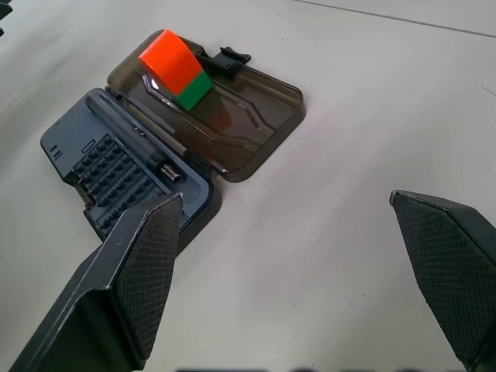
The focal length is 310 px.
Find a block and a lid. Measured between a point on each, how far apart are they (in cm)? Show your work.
Block: pixel (167, 58), depth ≈ 23.3 cm
Lid: pixel (252, 110), depth ≈ 23.7 cm
Difference across the image ≈ 7.6 cm
Depth difference = 23.7 − 23.3 = 0.4 cm
Straight-line distance = √(difference across the image² + depth difference²) = √(7.6² + 0.4²) = 7.6 cm
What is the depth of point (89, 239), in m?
0.235
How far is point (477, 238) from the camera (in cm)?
6.6
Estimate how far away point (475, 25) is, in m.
0.218
